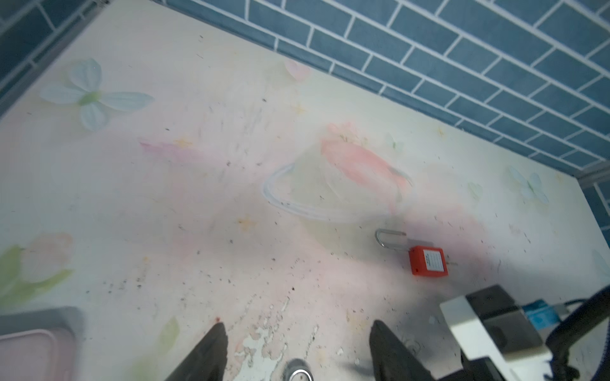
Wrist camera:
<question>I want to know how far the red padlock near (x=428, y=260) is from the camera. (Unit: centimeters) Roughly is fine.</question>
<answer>I'd say 31 cm.</answer>
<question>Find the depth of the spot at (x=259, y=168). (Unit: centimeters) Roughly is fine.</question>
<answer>It's 31 cm away.</answer>
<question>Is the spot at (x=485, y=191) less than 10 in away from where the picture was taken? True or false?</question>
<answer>false</answer>
